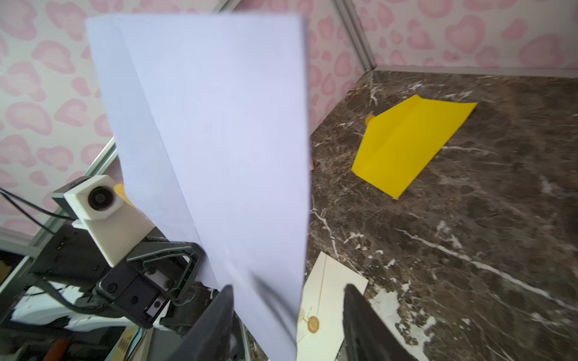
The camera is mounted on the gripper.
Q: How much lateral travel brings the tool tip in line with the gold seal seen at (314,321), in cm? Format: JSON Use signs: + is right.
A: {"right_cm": 4.8}
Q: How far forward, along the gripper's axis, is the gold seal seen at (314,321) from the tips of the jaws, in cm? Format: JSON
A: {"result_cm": 16.2}
